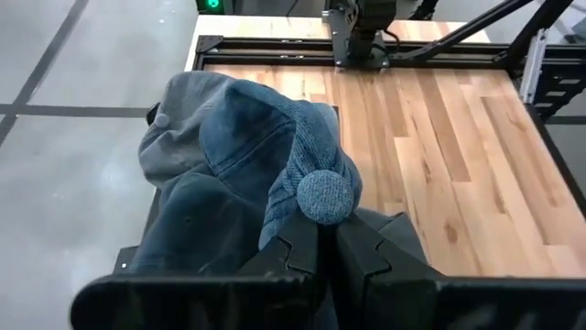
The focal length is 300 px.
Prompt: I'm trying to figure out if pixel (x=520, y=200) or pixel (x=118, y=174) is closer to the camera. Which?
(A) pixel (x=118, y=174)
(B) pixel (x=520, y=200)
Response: B

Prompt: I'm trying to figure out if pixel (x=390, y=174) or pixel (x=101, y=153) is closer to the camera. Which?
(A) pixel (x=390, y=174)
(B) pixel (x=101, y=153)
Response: A

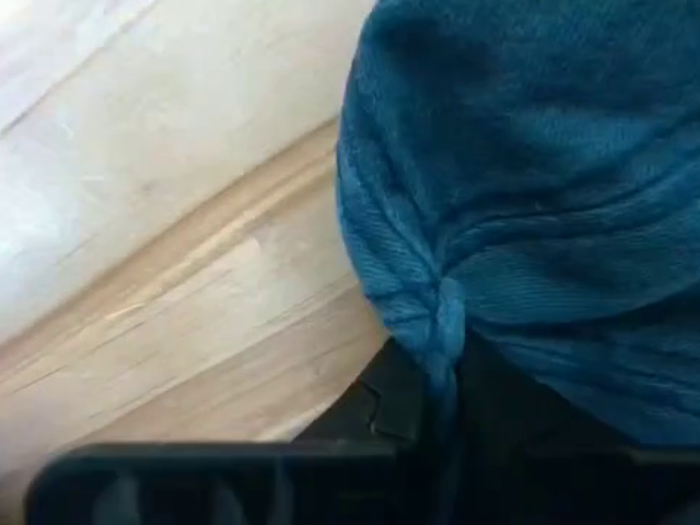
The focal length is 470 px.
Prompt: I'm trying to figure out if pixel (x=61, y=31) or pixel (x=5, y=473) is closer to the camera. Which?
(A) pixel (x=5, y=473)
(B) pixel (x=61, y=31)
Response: B

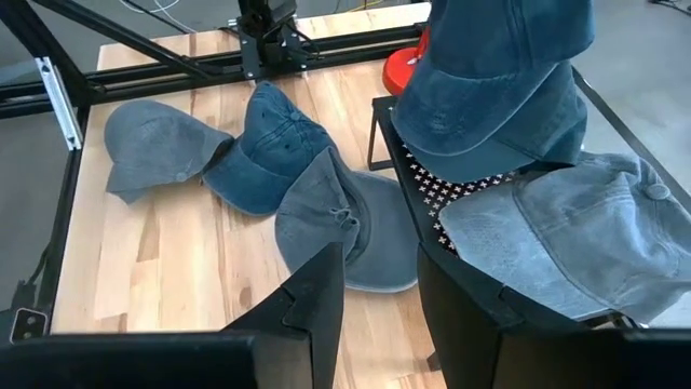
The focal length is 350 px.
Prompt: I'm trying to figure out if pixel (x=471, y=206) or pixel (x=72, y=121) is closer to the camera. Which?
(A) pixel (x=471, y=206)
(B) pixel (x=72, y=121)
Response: A

